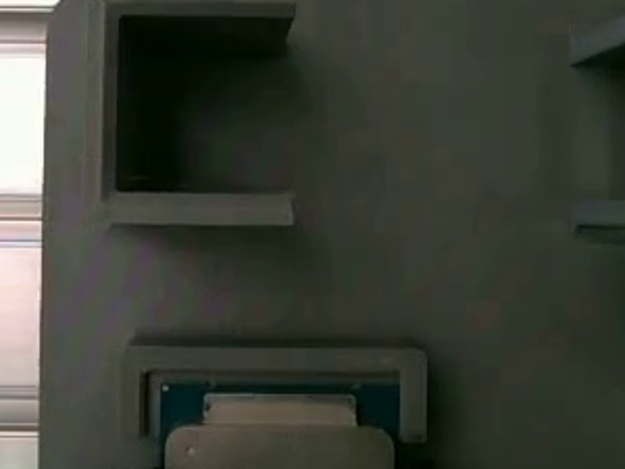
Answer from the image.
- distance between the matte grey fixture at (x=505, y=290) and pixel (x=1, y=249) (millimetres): 105
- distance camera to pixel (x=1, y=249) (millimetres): 169
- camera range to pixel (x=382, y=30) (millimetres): 170
